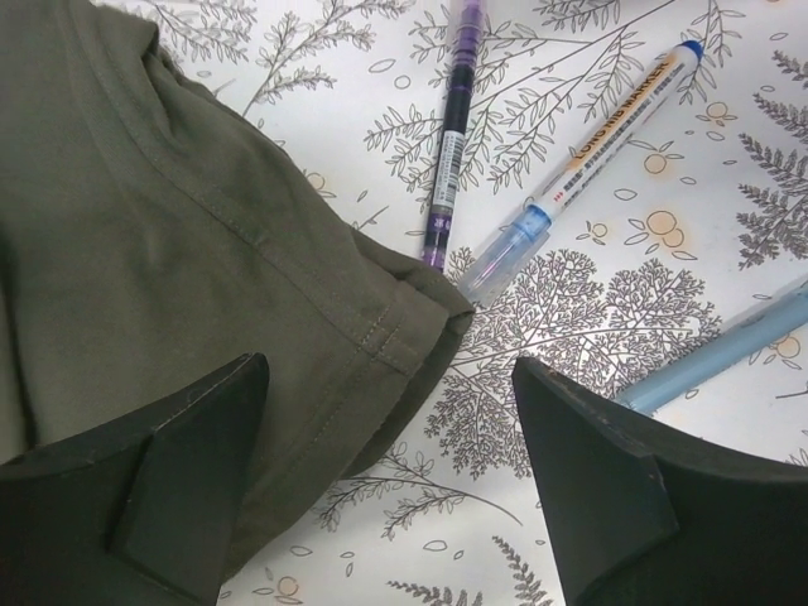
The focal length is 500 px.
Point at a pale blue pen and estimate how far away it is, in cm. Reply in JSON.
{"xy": [787, 314], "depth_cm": 18.0}
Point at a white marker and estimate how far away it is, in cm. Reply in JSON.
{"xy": [506, 258], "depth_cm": 18.7}
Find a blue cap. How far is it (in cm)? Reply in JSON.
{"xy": [691, 44], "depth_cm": 18.9}
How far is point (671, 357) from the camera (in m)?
0.189
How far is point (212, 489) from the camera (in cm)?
10.7
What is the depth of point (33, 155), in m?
0.178
